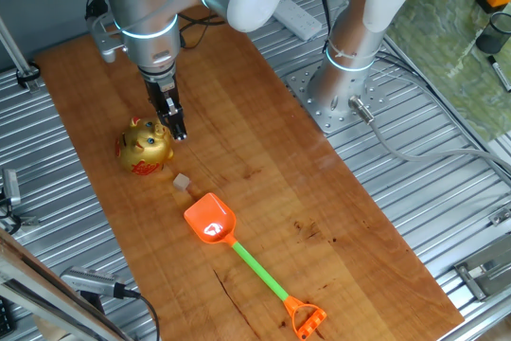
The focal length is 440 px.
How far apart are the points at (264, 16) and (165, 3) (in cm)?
15.0
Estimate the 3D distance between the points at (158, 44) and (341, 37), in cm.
49.6
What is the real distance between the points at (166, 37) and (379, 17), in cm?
48.6
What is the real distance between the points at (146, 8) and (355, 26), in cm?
52.2
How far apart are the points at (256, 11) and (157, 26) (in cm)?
15.7
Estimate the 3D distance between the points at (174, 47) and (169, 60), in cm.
2.3
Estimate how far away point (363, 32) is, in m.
0.973
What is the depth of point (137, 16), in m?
0.649
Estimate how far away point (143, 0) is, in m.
0.624
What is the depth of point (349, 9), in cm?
95.9
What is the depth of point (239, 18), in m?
0.631
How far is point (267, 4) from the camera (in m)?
0.644
